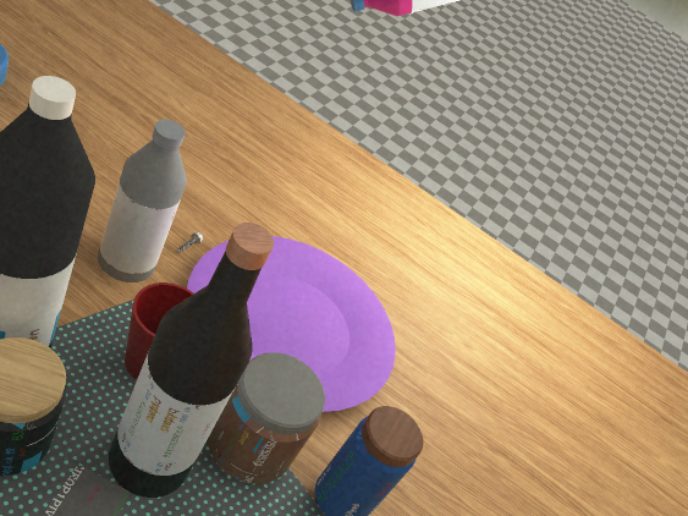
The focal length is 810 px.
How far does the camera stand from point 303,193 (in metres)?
1.122

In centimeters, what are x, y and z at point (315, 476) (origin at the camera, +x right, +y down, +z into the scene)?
(-2.8, 21.9, 81.1)

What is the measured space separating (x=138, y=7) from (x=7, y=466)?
84.8 centimetres

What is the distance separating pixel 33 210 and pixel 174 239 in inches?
14.69

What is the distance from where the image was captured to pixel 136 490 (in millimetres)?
714

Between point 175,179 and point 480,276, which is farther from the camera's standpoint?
point 480,276

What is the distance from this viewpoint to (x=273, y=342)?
0.902 meters

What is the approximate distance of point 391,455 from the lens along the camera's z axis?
70.4cm

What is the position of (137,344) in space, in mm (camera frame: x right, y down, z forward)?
(-197, 82, 762)

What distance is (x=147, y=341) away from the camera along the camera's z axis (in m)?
0.749

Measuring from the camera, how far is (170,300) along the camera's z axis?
0.801 meters

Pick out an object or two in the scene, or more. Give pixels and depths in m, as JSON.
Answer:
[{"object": "bottle", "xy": [144, 206], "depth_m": 0.808}, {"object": "jar", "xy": [368, 465], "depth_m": 0.716}]

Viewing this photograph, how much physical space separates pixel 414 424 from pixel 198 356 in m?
0.237

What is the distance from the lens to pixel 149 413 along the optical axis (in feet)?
2.120

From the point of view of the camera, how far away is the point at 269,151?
1.159 m

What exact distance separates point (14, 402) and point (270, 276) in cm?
39.8
